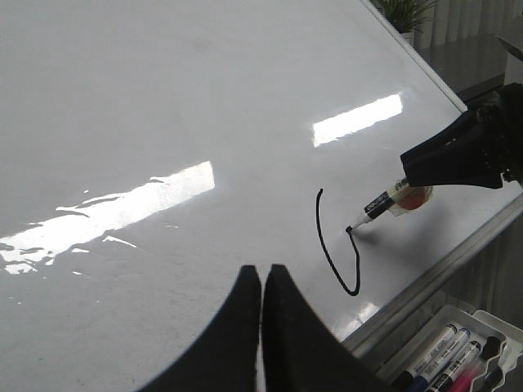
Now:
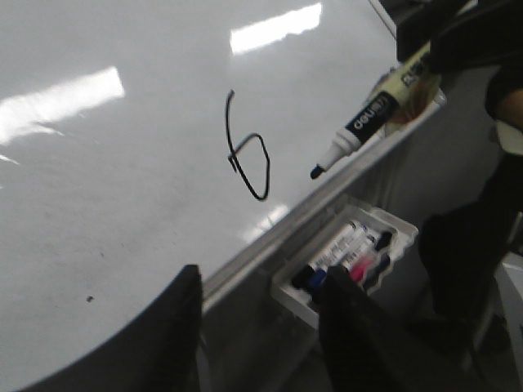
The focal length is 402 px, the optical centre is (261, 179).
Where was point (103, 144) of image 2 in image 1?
[211, 239]
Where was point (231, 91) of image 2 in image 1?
[320, 189]
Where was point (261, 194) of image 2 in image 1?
[352, 288]
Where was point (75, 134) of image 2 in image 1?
[190, 230]
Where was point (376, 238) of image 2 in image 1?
[481, 345]
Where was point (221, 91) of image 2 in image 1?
[311, 190]
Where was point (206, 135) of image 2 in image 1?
[298, 231]
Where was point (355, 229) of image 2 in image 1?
[456, 333]
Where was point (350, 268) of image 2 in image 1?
[454, 377]
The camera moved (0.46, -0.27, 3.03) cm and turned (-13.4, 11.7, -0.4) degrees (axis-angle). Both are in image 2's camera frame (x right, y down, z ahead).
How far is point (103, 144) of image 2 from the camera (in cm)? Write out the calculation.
Same point in image 1: (211, 239)
Lens distortion: small
Corrected for the turn = (211, 239) rotated by (13.4, -11.7, 0.4) degrees = (124, 144)
Disparity in x = 124 − 103 = 21 px
Pixels from centre = 124 − 261 = -137 px
Depth = (focal length × move right − pixels from centre × move ahead) / disparity = (402 × 0.46 − (-137) × 3.03) / 21 = (184.92 − (-415.11)) / 21 = 600.03 / 21 = 28.6 cm
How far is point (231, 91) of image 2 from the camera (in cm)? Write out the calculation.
Same point in image 1: (320, 189)
Lens distortion: small
Corrected for the turn = (320, 189) rotated by (13.4, -11.7, 0.4) degrees = (238, 94)
Disparity in x = 238 − 231 = 7 px, too small to triangulate
Depth by eye ≈ 36.7 cm
